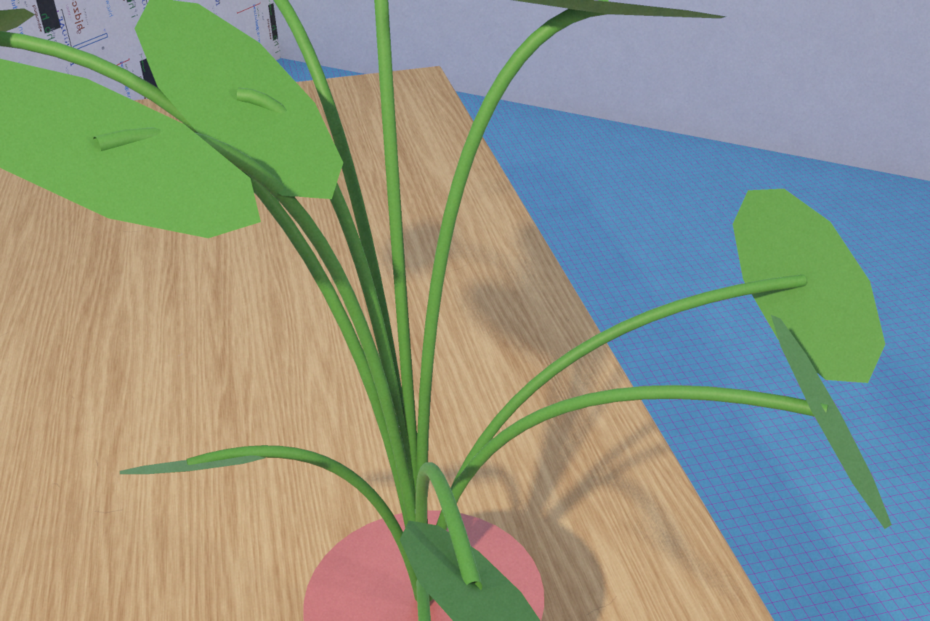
Could you estimate how far point <293, 25> is from the camera?

about 30.9 cm

Point <471, 538> or point <367, 121>: which one is nearer the camera?

point <471, 538>

Give an estimate of the distance between point <293, 25> and point <867, 550>.

about 141.6 cm

